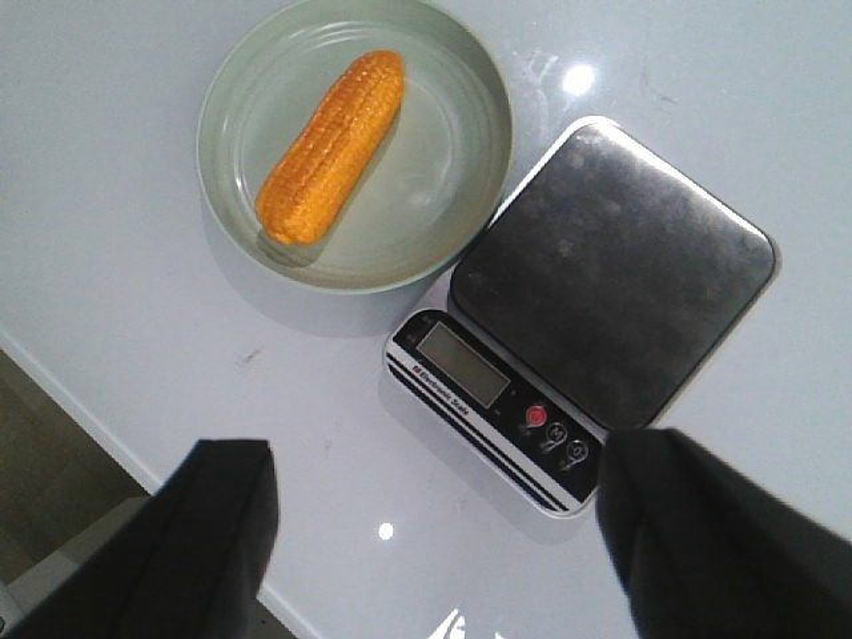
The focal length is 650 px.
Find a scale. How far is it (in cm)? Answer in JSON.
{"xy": [610, 272], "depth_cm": 36.7}
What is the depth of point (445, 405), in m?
0.375
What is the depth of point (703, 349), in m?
0.356
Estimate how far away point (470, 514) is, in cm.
38.7
